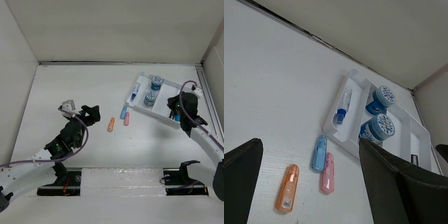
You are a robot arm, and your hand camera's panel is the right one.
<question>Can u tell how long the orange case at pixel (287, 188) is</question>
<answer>Taking its longest dimension, the orange case at pixel (287, 188) measures about 84 mm.</answer>
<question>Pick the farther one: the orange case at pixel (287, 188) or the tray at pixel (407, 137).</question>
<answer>Given the orange case at pixel (287, 188) and the tray at pixel (407, 137), the farther one from the lens is the tray.</answer>
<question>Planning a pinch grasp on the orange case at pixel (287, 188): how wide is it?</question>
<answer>The orange case at pixel (287, 188) is roughly 27 mm across.</answer>
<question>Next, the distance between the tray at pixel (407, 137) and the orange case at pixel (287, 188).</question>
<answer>distance from the tray at pixel (407, 137) to the orange case at pixel (287, 188) is roughly 439 mm</answer>
